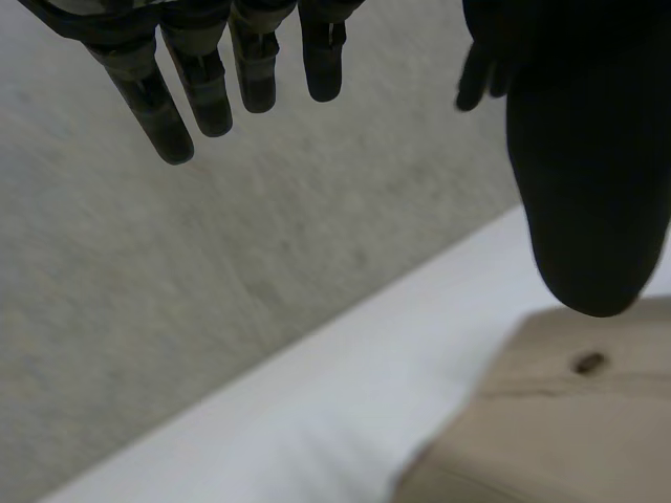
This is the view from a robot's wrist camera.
Distance between the spot at pixel (x=254, y=350) and the spot at pixel (x=480, y=180) please
[cm] Leave out the unit. Answer: 54.9
How far back from the lens is the spot at pixel (x=509, y=196), in cm? Leave out the unit. Answer: 85.9
quick q: the spot at pixel (x=254, y=350) under 30 cm from the cam? (yes/no) Answer: no
What's the depth of the spot at pixel (x=319, y=285) in this frame, in cm? Leave out the unit. Answer: 70.3
Are the camera and the spot at pixel (x=474, y=121) separated by more than 40 cm? (yes/no) Answer: yes
What depth would a depth sensor at the camera report for the spot at pixel (x=480, y=180), in cm? Leave out the unit. Answer: 83.1
Please report the distance between the lens and the spot at pixel (x=53, y=66). [cm] Leave out the unit. Answer: 55.6
